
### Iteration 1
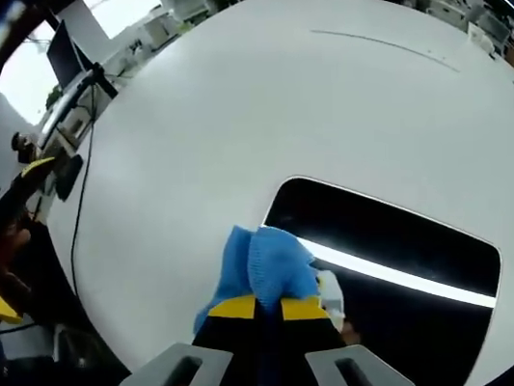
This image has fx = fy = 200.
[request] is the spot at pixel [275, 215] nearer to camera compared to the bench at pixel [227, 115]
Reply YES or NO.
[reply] YES

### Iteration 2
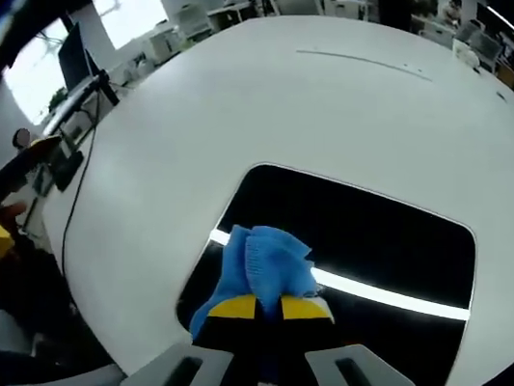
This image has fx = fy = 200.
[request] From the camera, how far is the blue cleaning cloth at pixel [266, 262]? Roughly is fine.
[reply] ~0.11 m
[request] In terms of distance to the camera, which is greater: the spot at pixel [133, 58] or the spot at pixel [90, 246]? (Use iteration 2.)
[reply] The spot at pixel [133, 58]

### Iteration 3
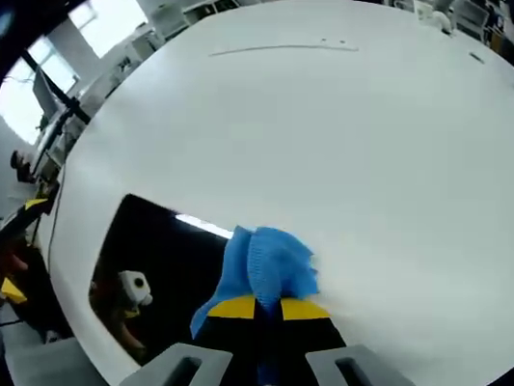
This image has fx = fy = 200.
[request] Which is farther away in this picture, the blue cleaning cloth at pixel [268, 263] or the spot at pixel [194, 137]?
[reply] The spot at pixel [194, 137]
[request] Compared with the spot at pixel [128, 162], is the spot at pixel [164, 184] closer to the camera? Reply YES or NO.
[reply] YES
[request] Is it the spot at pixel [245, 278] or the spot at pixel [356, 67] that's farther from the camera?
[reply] The spot at pixel [356, 67]
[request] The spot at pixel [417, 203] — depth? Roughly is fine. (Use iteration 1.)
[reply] ~0.13 m
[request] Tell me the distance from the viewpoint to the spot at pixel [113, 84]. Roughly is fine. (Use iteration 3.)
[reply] ~3.36 m
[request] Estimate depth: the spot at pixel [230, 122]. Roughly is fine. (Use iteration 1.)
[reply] ~0.21 m
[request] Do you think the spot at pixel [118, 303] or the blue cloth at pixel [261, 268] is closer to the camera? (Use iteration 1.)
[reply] The blue cloth at pixel [261, 268]
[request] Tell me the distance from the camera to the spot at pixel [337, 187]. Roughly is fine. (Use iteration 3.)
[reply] ~0.15 m
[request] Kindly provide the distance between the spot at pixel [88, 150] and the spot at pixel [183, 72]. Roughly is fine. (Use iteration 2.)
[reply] ~0.30 m
